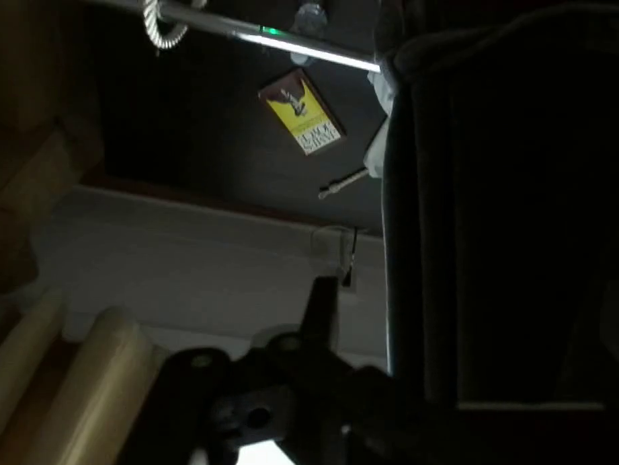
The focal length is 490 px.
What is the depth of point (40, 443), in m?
0.886
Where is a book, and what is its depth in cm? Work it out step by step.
Location: (291, 96)
Edge pixels: (278, 79), (323, 147)
Span in the image = √((323 - 278)² + (147 - 79)²) = 82 px
Real span ≈ 17.9 cm
Distance = focal length × real span / span in the image = 490 × 17.9 / 82 = 107.0 cm
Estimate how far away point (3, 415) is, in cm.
90.7
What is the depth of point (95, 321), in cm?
112.4
